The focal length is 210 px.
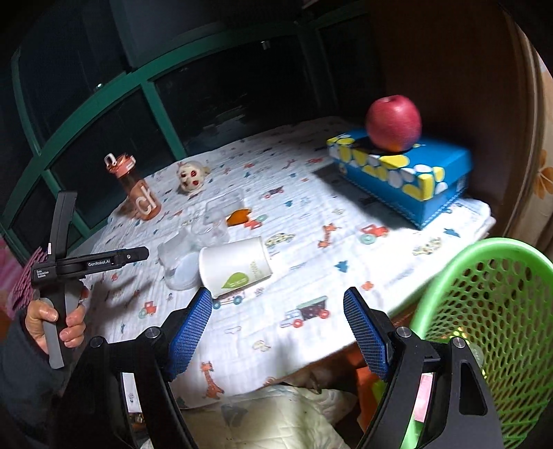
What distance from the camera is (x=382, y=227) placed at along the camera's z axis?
27.4 centimetres

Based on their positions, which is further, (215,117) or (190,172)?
(215,117)

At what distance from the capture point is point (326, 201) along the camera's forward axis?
0.36m

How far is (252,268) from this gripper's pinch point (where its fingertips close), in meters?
0.13

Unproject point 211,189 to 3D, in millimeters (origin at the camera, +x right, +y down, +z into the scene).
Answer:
(-179, -127, 561)

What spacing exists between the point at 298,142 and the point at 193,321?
64.2cm

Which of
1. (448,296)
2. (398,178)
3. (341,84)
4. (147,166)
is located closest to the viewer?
(448,296)

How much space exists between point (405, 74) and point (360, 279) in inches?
14.87

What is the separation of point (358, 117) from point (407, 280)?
2.263ft

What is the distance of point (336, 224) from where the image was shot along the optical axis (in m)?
0.31

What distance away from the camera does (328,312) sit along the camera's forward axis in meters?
0.21

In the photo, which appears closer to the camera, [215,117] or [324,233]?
[324,233]

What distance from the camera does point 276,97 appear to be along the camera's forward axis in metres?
0.69

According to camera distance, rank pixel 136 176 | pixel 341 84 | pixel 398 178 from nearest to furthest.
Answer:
1. pixel 398 178
2. pixel 136 176
3. pixel 341 84

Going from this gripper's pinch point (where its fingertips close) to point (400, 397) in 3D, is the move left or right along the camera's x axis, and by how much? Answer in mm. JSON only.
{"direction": "right", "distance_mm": 36}

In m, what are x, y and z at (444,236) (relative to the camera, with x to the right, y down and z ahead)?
(0.226, 0.002, 0.220)

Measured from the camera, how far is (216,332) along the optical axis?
0.775ft

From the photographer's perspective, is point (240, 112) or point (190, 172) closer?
point (190, 172)

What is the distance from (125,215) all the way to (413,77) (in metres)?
0.96

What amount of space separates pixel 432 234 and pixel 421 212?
39mm

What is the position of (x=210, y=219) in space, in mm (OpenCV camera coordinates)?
(-141, -34, 443)

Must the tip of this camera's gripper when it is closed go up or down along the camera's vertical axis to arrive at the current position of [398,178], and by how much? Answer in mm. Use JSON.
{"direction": "up", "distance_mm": 109}

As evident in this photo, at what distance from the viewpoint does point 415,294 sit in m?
0.19

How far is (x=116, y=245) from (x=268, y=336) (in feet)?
1.89

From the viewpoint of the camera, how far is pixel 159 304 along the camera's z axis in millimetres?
301

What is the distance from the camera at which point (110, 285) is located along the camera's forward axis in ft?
1.26

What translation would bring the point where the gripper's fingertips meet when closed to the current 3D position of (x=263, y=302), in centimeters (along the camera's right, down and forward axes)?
(-1.7, 4.7, 12.3)
